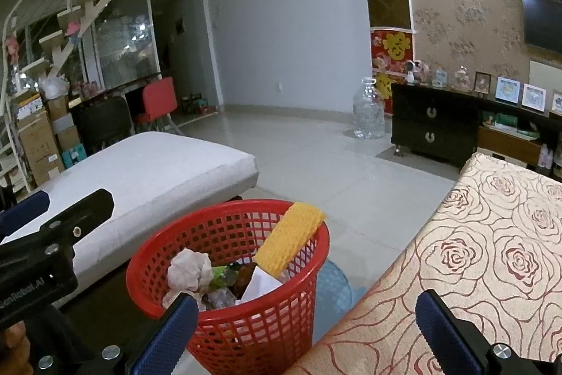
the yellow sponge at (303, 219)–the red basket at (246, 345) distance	5.1 inches.
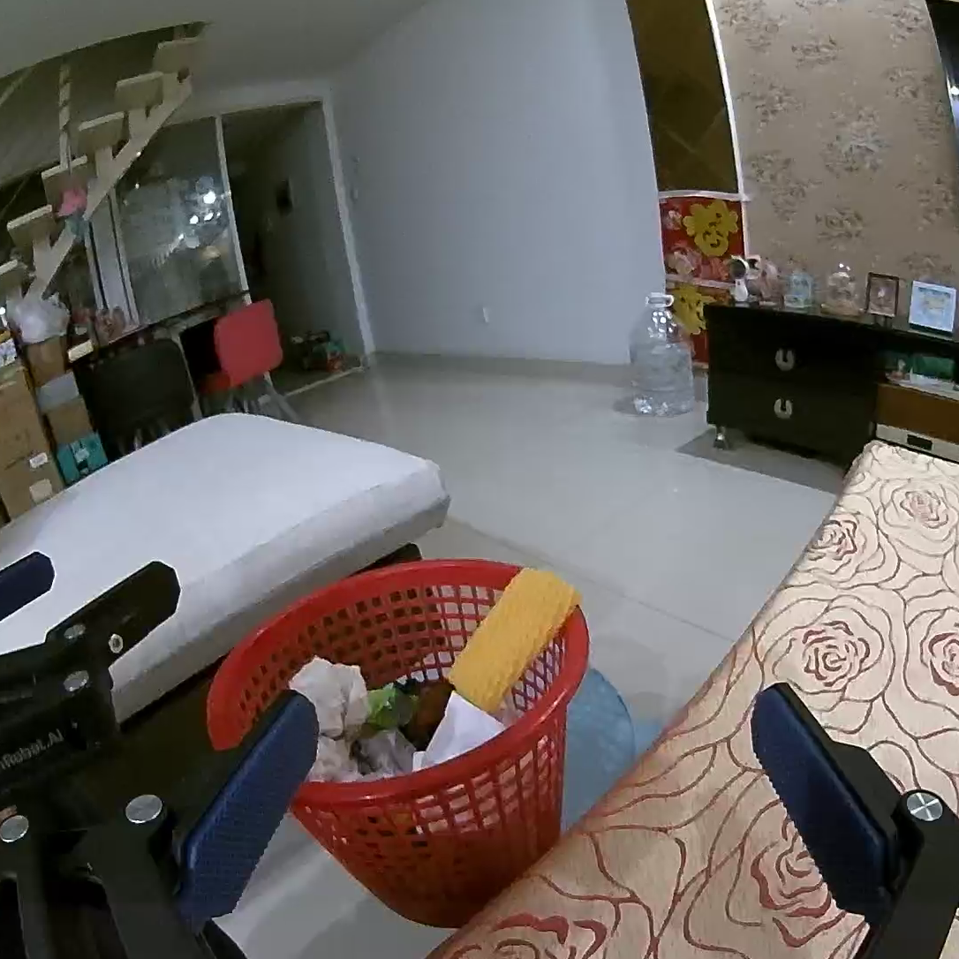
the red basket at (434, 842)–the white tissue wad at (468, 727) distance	2.5 inches.
